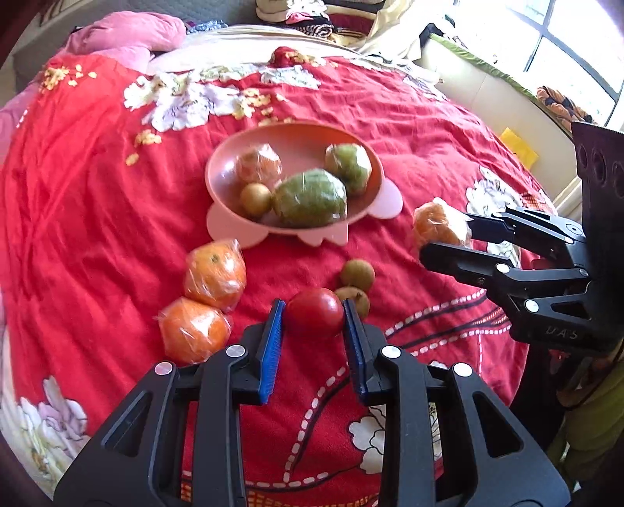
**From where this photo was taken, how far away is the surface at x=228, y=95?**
Maybe 28.0cm.

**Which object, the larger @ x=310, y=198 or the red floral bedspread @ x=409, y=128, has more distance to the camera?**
The red floral bedspread is the more distant one.

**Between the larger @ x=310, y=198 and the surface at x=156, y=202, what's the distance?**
Around 13.1cm, point to point.

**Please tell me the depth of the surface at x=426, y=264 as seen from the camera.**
12.6cm.

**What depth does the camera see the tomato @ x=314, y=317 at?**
10.6cm.

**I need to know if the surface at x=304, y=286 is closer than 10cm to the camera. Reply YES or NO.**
NO

